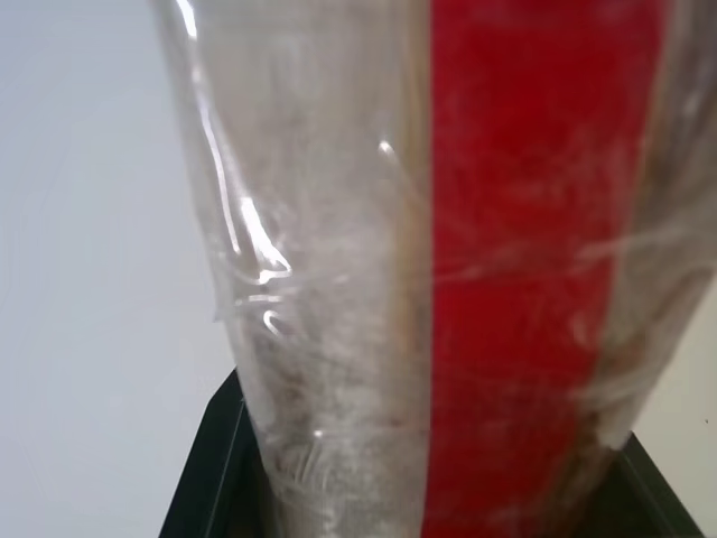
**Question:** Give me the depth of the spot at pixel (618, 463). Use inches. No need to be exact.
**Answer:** About 3 in

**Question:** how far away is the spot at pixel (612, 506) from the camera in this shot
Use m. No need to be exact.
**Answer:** About 0.07 m

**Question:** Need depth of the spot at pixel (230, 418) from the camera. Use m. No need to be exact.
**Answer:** About 0.07 m

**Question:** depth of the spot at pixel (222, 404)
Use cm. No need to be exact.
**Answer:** About 7 cm

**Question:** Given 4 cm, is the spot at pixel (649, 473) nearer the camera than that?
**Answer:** Nope

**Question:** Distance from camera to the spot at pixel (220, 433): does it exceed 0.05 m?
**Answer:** Yep

